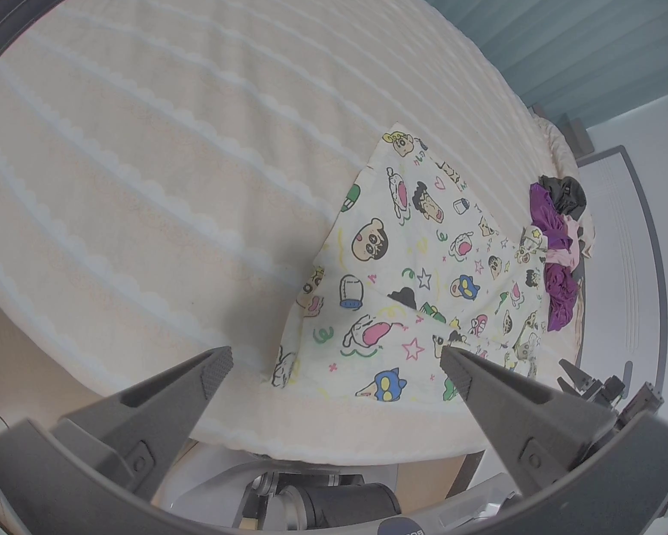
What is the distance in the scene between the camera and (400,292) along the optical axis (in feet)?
0.77

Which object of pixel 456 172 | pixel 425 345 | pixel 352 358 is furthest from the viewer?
pixel 456 172

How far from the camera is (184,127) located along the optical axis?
0.16 metres

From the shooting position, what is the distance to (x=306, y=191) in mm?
214

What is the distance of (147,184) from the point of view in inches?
5.88

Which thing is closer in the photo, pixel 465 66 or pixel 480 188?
pixel 480 188

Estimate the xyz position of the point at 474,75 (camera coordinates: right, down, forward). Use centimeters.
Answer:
(45.4, -60.1, 48.0)

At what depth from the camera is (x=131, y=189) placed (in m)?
0.14

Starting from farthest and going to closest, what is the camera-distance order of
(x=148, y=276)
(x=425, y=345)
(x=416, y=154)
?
(x=416, y=154) → (x=425, y=345) → (x=148, y=276)

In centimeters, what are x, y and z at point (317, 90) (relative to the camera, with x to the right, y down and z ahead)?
(-2.2, -22.5, 23.2)

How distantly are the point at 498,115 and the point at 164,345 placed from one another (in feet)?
2.96

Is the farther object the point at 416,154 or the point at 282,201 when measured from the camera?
the point at 416,154

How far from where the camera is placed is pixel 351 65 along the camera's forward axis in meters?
0.26

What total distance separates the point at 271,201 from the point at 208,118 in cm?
11.1

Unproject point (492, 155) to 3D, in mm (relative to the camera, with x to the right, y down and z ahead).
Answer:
(374, -254, 412)

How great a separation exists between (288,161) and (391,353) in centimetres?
22.0

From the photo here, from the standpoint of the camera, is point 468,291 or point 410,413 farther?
point 468,291

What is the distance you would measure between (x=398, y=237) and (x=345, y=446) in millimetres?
237

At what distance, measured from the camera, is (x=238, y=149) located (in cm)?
18.7

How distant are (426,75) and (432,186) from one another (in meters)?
0.29

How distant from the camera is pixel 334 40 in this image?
25.4 centimetres

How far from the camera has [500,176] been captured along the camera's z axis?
16.19 inches

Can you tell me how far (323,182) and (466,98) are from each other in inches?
19.99
